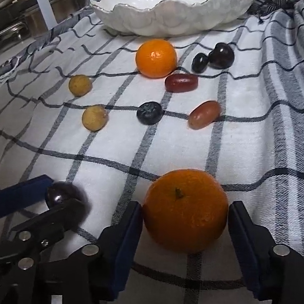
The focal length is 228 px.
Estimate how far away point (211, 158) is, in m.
0.16
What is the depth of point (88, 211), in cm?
14.5
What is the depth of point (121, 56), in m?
0.28
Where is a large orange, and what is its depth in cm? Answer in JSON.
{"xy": [185, 210], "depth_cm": 10.3}
